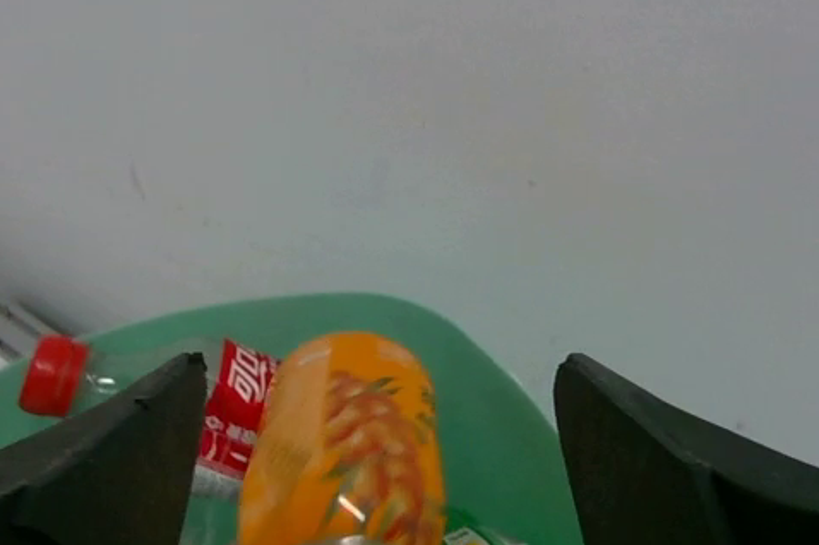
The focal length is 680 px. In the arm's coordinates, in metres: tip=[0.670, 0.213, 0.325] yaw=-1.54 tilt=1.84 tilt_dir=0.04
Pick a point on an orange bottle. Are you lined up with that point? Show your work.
Orange bottle: at (348, 473)
Where the gripper would land, going straight down: (380, 509)
Offset right in the picture ≈ -0.009 m
Offset up in the picture ≈ 0.010 m
Picture right, in the arm's axes = (cos(yaw), sin(yaw)) = (cos(-1.54), sin(-1.54)) = (0.031, -1.000)
Picture up, in the arm's axes = (-sin(yaw), cos(yaw)) = (1.000, 0.031)
Move = offset right · picture right + offset up · picture up = -0.009 · (0.031, -1.000) + 0.010 · (1.000, 0.031) = (0.010, 0.009) m
New position = tip + move = (0.670, 0.213) + (0.010, 0.009) = (0.680, 0.222) m
Length of the move = √(0.010² + 0.009²) = 0.013 m
Lined up (within 0.02 m)? 0.013 < 0.02, so yes
